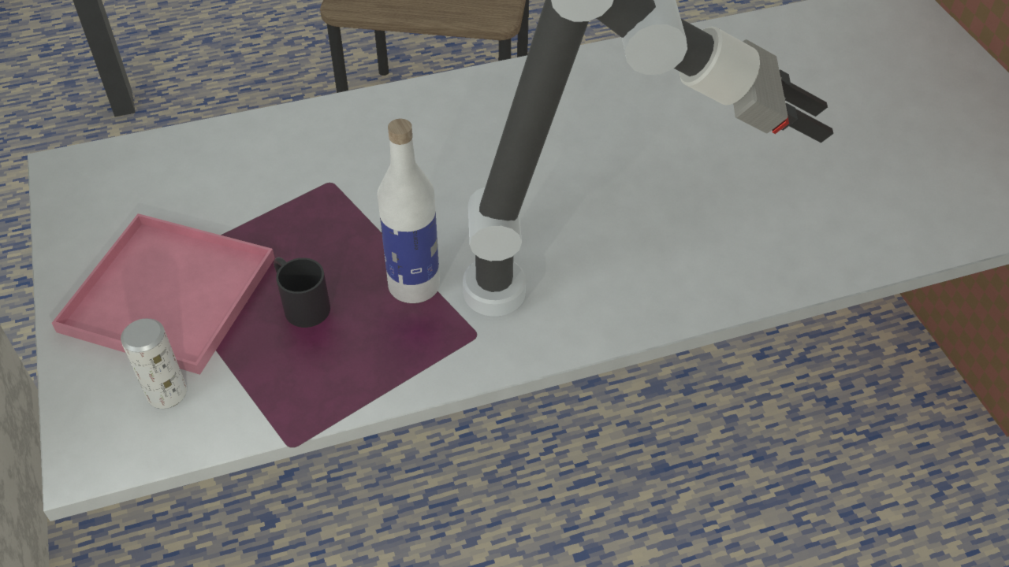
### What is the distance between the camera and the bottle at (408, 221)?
About 1.37 metres from the camera.

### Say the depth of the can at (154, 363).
Depth: 1.30 metres.

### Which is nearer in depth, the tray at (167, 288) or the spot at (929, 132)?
The tray at (167, 288), by the look of it.

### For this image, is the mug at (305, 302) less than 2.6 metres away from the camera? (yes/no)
yes

